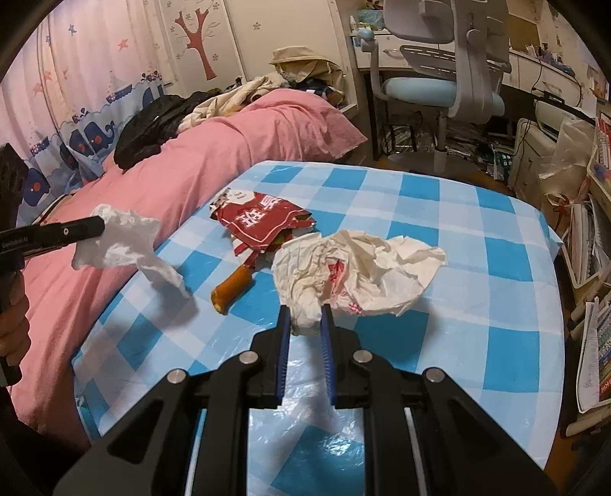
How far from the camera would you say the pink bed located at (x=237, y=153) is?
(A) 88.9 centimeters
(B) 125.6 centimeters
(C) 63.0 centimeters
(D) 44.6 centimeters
(D) 44.6 centimeters
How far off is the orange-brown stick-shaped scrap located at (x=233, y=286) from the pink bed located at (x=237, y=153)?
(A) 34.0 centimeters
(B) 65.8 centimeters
(A) 34.0 centimeters
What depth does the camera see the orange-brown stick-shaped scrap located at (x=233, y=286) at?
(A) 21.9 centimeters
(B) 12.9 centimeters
(A) 21.9 centimeters
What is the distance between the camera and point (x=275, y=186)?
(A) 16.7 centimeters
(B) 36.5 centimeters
(B) 36.5 centimeters
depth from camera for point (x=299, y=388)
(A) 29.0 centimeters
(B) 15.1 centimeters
(B) 15.1 centimeters
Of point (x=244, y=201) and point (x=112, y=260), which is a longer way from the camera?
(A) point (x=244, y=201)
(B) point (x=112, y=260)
(A) point (x=244, y=201)
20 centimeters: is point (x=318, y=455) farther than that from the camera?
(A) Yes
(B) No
(B) No
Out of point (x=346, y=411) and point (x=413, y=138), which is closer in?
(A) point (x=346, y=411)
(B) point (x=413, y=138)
(A) point (x=346, y=411)
